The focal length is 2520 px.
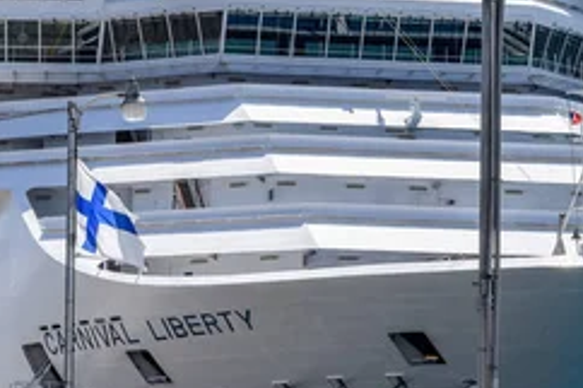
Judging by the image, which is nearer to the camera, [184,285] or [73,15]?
[184,285]

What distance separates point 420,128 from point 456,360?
5.88m

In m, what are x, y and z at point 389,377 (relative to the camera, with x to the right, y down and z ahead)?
(1.35, 2.53, 35.02)

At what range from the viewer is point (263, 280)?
111 ft

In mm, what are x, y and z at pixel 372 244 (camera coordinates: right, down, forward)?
(1125, 706, 35340)

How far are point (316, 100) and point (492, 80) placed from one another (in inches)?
872

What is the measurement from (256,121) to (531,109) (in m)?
4.56

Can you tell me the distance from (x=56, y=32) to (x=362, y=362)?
32.1 ft

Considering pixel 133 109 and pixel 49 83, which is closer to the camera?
pixel 133 109

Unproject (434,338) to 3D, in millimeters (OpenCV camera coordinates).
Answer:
(1940, 1960, 34363)

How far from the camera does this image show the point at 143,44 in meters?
41.7

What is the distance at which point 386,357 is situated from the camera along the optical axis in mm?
34801

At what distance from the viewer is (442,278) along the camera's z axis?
3348cm

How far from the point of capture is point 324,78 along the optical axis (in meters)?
41.6

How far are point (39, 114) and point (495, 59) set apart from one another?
23.6 meters

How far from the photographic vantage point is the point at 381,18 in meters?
41.6

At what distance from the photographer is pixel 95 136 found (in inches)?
1582

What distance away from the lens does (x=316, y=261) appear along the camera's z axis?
35927 mm

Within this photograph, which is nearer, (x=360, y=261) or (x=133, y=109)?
(x=133, y=109)

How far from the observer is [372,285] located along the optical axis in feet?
110

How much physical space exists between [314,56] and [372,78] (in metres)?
1.03
